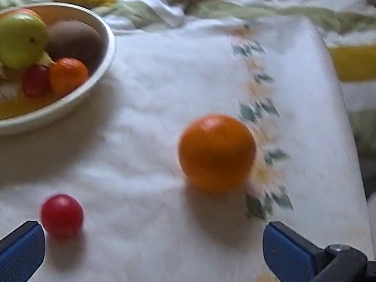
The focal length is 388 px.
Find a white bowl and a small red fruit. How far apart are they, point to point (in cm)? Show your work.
White bowl: pixel (25, 119), depth ≈ 29.0 cm
Small red fruit: pixel (61, 215), depth ≈ 24.8 cm
Difference in the image plane ≈ 7.5 cm
Depth difference = 29.0 - 24.8 = 4.2 cm
Distance = sqrt(difference in the image plane^2 + depth difference^2) = sqrt(7.5^2 + 4.2^2) = 8.6 cm
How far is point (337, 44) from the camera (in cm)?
69.9
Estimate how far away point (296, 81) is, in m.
0.356
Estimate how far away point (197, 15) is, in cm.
79.0
